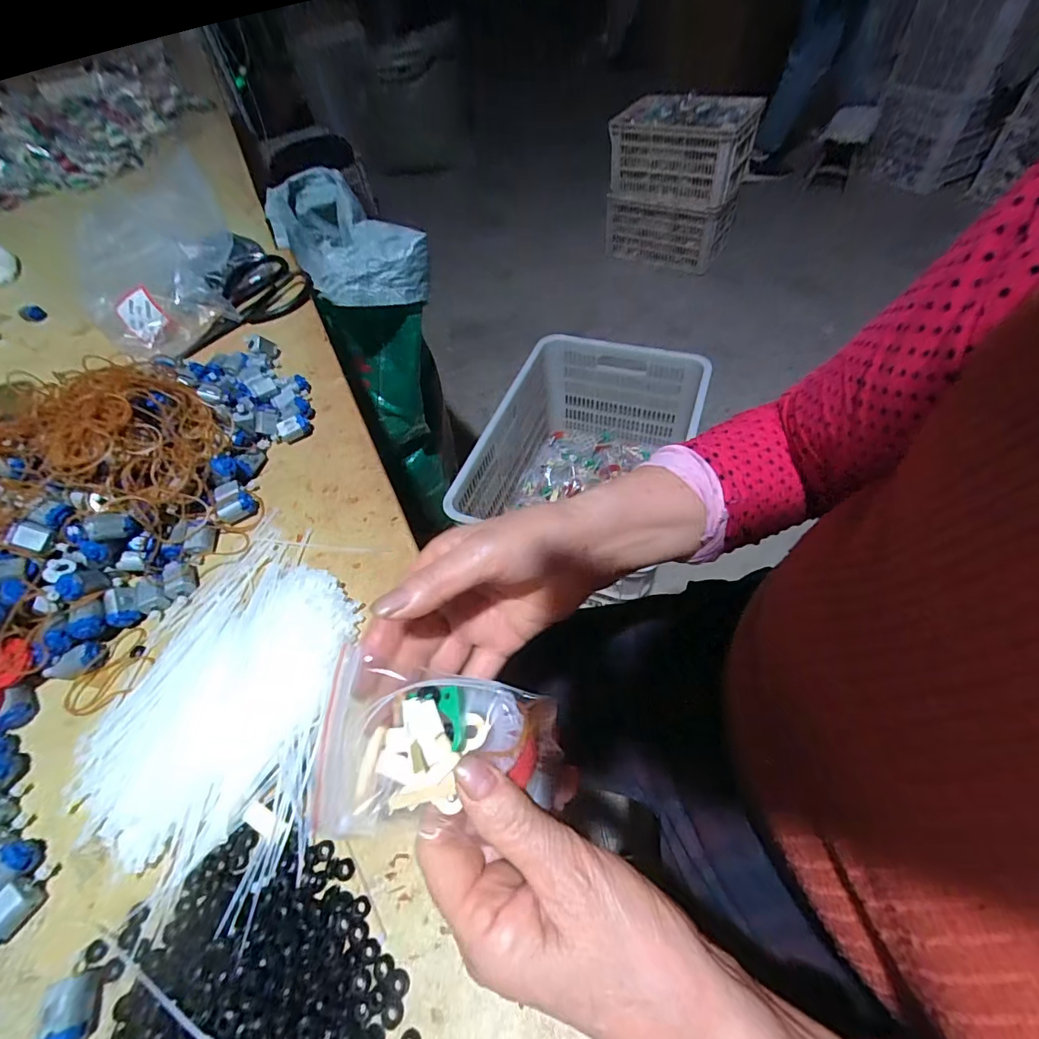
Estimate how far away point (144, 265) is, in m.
0.52
